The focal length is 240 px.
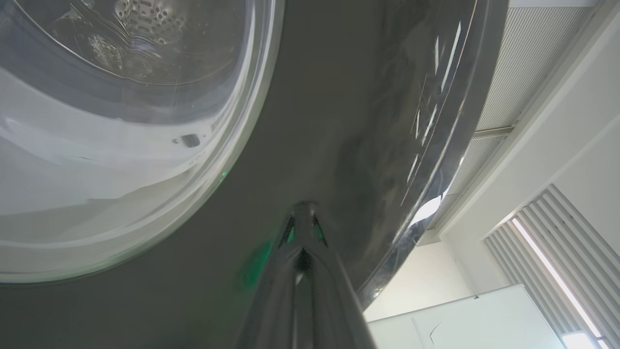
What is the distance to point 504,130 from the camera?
201.2cm

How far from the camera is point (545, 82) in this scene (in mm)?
1640

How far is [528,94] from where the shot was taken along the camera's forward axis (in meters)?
1.723
